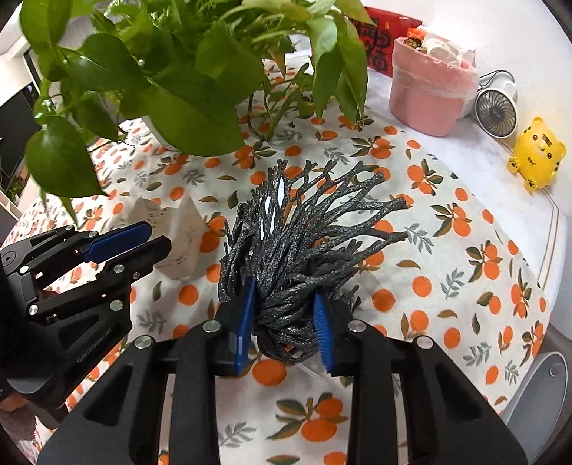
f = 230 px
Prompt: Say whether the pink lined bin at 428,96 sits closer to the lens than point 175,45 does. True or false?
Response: False

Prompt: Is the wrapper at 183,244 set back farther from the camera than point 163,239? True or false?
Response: True

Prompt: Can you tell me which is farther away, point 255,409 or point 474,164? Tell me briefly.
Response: It would be point 474,164.

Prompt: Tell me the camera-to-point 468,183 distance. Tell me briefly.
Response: It's about 23.2 centimetres away.

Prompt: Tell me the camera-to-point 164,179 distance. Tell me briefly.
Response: Approximately 27.3 centimetres.

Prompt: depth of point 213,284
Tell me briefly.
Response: Depth: 19.8 centimetres.

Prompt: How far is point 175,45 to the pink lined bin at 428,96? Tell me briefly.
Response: The distance is about 31.2 centimetres.

